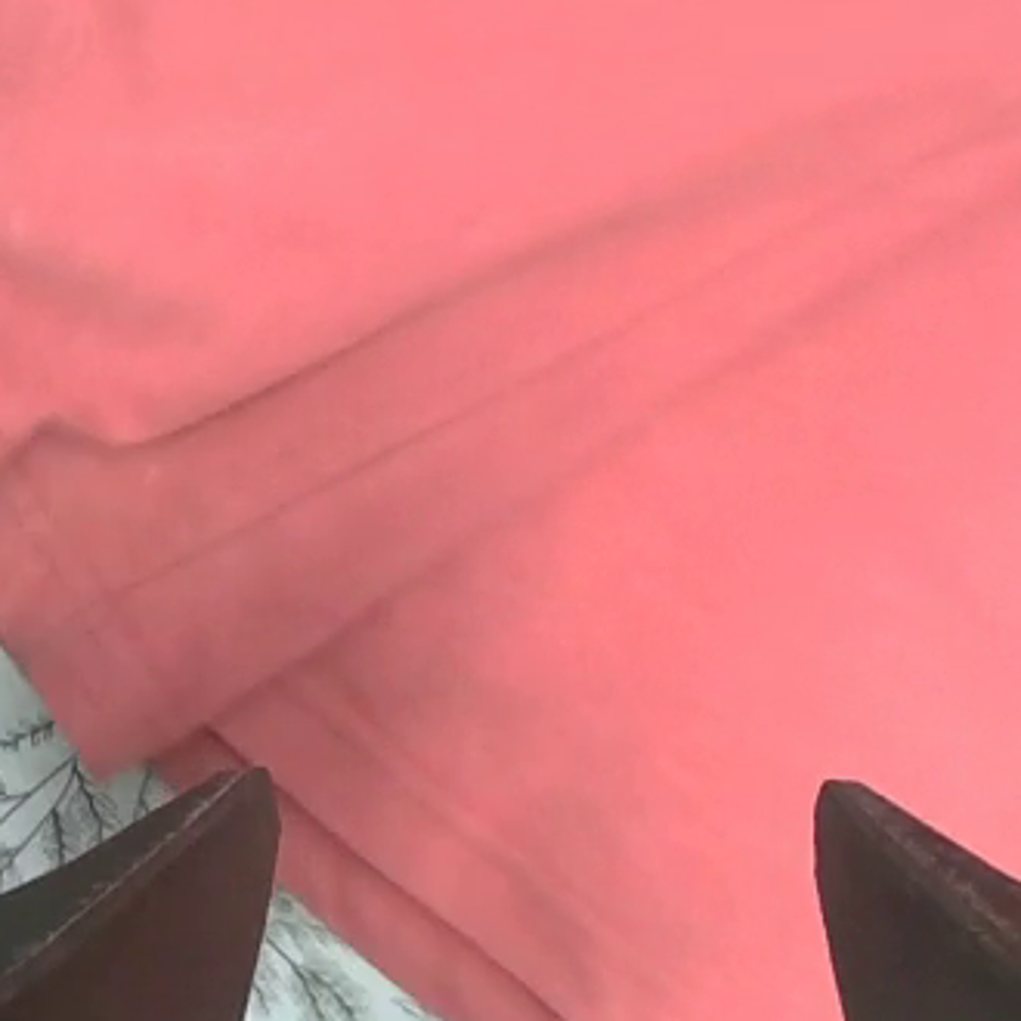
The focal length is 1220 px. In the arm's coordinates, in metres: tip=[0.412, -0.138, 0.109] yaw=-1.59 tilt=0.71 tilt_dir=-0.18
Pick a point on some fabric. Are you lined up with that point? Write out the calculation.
Fabric: pixel (660, 369)
Going straight down, the gripper lands at: (486, 670)
Error right in the image ≈ 0.033 m
Error up in the image ≈ 0.057 m
Image right, in the arm's axes = (cos(yaw), sin(yaw)) = (cos(-1.59), sin(-1.59)) = (-0.019, -1.000)
Image up, in the arm's axes = (-sin(yaw), cos(yaw)) = (1.000, -0.019)
Move = error right × image right + error up × image up = 0.033 × (-0.019, -1.000) + 0.057 × (1.000, -0.019) = (0.056, -0.034) m
Goal = tip + move = (0.412, -0.138) + (0.056, -0.034) = (0.468, -0.172) m
Distance to move = √(0.056² + (-0.034)²) = 0.066 m
Lined up (within 0.02 m)? 0.066 ≥ 0.02, so no
